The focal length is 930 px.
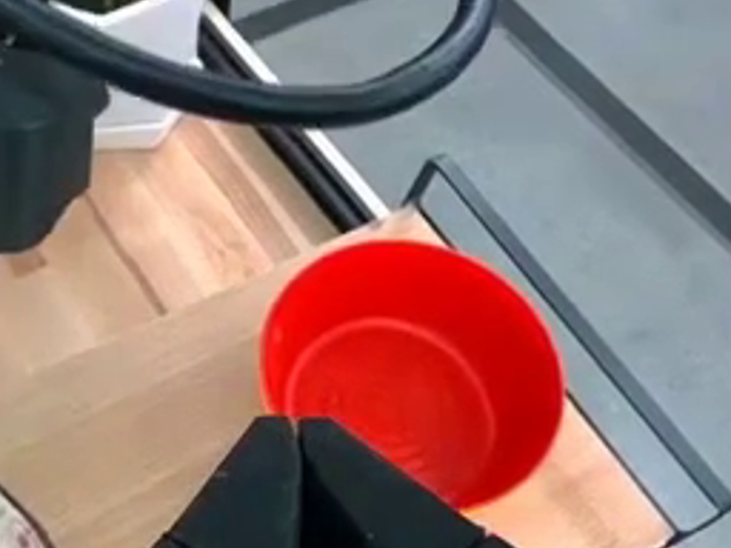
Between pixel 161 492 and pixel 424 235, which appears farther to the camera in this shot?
pixel 424 235

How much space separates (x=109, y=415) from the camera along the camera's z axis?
39.2 centimetres

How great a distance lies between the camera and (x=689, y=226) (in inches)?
75.12

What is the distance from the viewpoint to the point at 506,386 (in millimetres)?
400

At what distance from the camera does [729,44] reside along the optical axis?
2.230 meters

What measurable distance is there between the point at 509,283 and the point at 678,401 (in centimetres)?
138.7

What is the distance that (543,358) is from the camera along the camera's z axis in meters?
0.391

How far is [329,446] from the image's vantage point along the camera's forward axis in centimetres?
9.8

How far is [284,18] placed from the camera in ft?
6.643

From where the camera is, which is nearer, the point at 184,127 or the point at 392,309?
the point at 392,309

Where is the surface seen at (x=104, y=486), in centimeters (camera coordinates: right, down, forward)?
(-10.9, 8.9, 37.4)

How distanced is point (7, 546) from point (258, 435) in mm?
250

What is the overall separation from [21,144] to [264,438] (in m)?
0.121

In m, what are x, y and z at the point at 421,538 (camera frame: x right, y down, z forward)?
(0.004, 0.022, 0.077)

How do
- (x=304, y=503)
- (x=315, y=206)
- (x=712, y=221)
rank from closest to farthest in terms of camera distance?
(x=304, y=503)
(x=315, y=206)
(x=712, y=221)

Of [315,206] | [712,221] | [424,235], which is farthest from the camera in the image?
[712,221]

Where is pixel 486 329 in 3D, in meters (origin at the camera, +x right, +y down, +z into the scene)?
(0.049, 0.024, 0.406)

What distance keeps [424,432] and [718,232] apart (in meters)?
1.649

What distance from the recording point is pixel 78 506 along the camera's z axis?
0.367 metres

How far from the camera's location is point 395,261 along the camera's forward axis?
403mm

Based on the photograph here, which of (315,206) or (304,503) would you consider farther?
(315,206)

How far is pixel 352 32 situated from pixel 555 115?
1.505 ft

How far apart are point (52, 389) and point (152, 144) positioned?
0.298m
